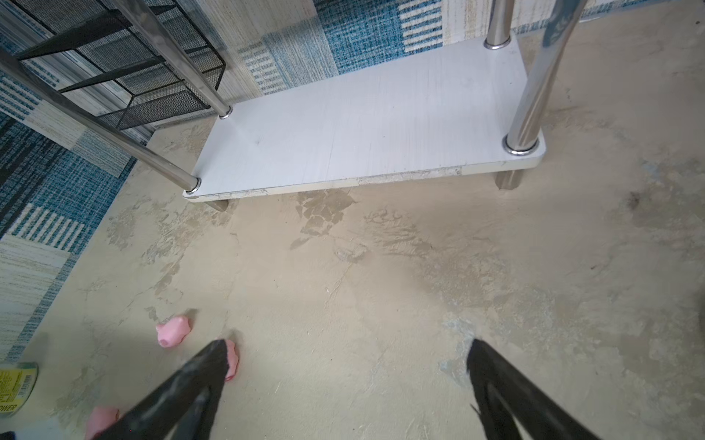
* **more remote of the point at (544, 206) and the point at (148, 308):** point at (148, 308)
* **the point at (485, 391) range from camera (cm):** 8.5
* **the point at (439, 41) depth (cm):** 45.9
